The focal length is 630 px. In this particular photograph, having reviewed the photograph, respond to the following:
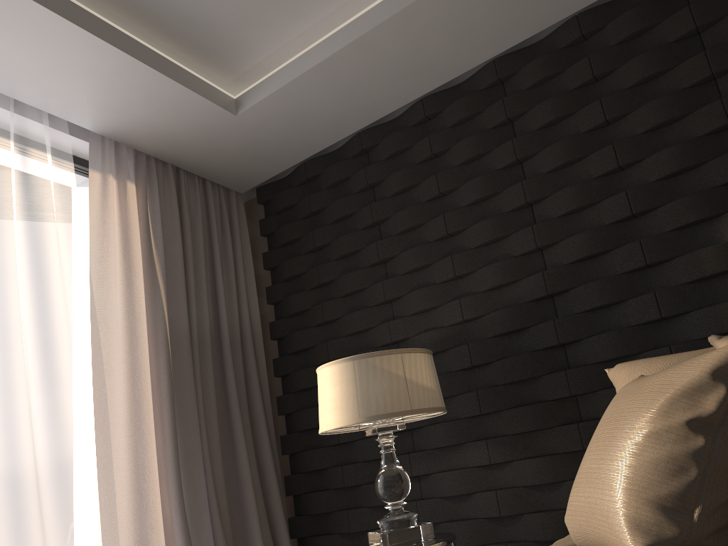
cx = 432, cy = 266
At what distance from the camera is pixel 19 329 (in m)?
2.28

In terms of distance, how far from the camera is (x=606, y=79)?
251 cm

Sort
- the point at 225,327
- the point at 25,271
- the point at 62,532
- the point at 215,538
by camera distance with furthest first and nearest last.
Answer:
1. the point at 225,327
2. the point at 215,538
3. the point at 25,271
4. the point at 62,532

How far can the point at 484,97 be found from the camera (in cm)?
281

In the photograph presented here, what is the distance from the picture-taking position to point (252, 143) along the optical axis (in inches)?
123

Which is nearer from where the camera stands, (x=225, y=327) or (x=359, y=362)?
(x=359, y=362)

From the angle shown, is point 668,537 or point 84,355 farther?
point 84,355

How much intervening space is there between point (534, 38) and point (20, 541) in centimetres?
276

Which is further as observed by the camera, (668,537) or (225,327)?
(225,327)

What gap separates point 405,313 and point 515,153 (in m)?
0.88

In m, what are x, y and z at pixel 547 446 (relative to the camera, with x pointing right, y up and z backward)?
(0.44, -0.70, -2.42)

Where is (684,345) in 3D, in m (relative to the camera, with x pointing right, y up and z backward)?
(0.87, -0.27, -2.16)

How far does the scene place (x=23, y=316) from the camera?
7.80 feet

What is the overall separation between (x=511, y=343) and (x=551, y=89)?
42.4 inches

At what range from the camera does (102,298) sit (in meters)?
2.62

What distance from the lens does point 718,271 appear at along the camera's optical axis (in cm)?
213

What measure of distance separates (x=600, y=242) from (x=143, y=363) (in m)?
1.96

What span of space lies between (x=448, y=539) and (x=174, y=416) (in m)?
1.34

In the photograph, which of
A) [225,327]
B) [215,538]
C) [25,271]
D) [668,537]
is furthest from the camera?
[225,327]

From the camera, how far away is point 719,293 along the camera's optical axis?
216 cm

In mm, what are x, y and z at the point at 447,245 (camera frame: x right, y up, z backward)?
(67, 96, -2830)

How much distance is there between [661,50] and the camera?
2.36 meters

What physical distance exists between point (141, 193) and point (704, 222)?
8.11 ft
